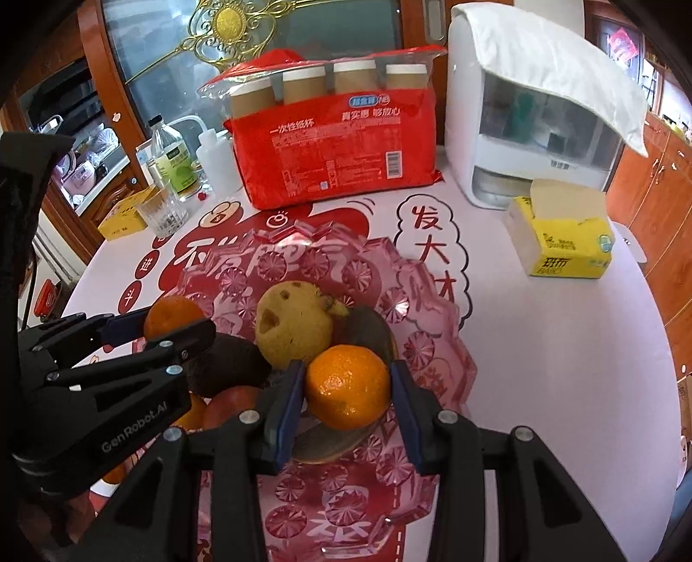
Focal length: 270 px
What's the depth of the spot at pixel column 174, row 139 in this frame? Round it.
~37 cm.

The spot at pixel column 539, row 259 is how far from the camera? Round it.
~23 cm.

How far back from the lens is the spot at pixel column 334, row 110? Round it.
~26 cm.

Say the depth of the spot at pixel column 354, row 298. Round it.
~23 cm.

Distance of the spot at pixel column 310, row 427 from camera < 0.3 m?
Yes.

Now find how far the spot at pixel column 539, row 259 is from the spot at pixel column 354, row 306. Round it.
~21 cm.

